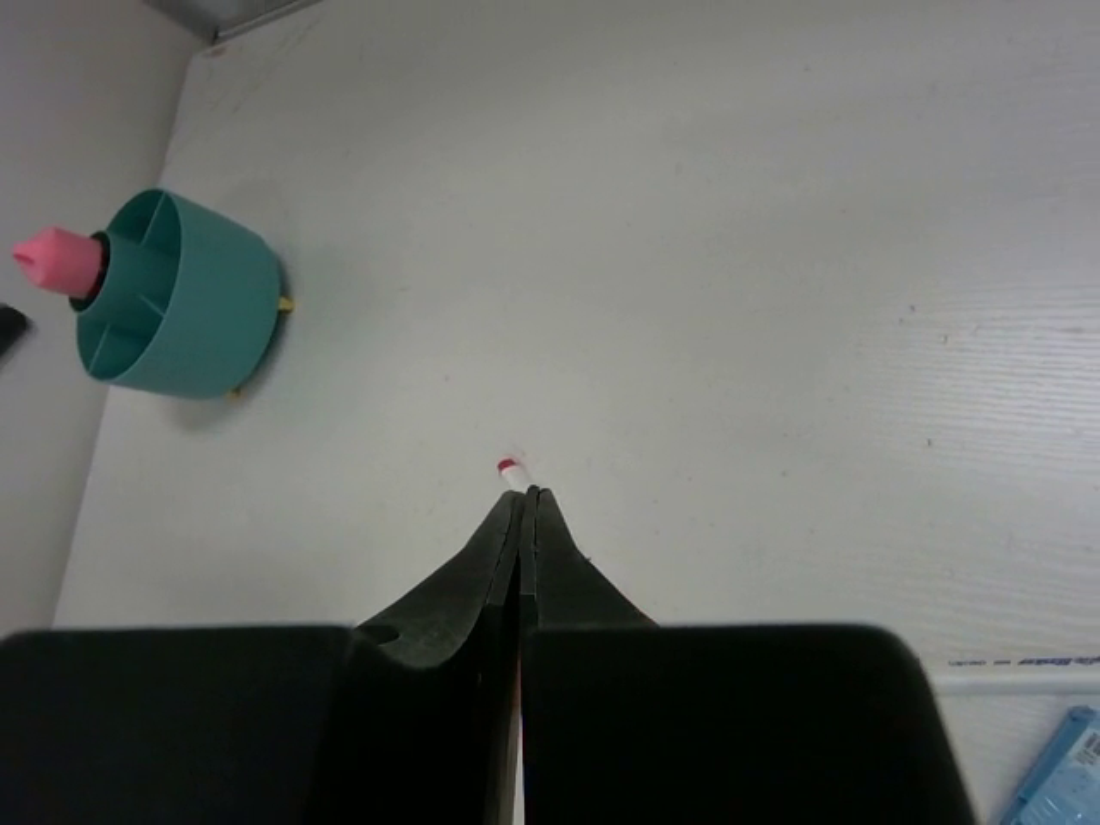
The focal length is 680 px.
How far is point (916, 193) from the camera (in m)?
0.30
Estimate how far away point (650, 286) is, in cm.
36.3
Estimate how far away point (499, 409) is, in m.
0.40
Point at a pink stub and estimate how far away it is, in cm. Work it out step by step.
Location: (59, 258)
Endpoints: (48, 290), (65, 230)
Size in pixels = sqrt((65 - 48)^2 + (290 - 230)^2) = 62 px
Actual size: about 4.1 cm
Distance from the camera = focal length * actual size / size in pixels = 680 * 4.1 / 62 = 45.0 cm
